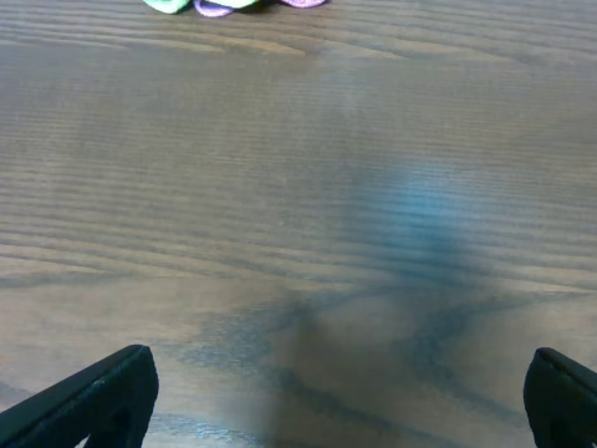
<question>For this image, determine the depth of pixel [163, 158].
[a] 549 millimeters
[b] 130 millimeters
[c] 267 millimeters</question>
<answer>[c] 267 millimeters</answer>
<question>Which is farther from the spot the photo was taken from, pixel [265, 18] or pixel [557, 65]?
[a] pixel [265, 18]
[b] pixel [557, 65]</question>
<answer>[a] pixel [265, 18]</answer>
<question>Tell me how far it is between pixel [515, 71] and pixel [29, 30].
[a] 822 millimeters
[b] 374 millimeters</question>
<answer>[b] 374 millimeters</answer>
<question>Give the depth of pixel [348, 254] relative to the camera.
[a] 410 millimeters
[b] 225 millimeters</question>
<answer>[b] 225 millimeters</answer>
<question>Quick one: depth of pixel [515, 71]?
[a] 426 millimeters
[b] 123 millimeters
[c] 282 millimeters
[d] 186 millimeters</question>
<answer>[c] 282 millimeters</answer>
